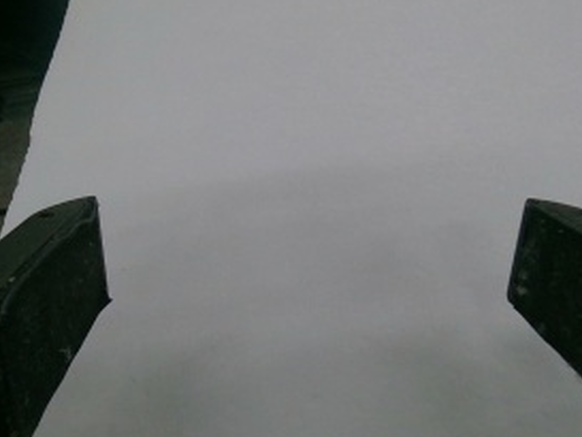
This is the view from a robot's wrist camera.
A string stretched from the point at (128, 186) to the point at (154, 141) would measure 26 millimeters.
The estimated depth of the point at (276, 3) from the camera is 260 millimeters.
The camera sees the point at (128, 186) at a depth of 189 millimeters.
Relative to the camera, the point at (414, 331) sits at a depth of 143 millimeters.
